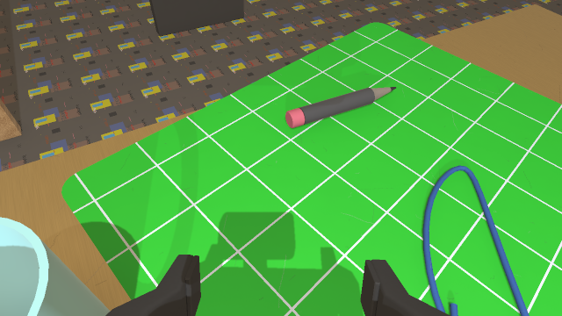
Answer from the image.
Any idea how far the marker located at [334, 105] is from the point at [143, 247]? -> Approximately 0.202 metres
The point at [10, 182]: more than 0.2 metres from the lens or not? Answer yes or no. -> Yes
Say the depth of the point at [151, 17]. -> Approximately 2.090 metres
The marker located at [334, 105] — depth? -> Approximately 0.320 metres
